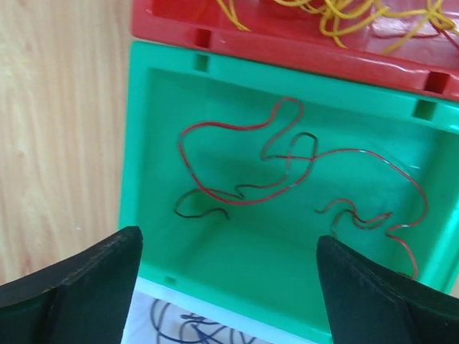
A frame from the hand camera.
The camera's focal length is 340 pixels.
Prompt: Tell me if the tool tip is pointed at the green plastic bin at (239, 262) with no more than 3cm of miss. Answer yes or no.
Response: No.

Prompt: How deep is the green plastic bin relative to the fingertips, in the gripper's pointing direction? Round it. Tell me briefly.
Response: Roughly 2cm ahead of the tips.

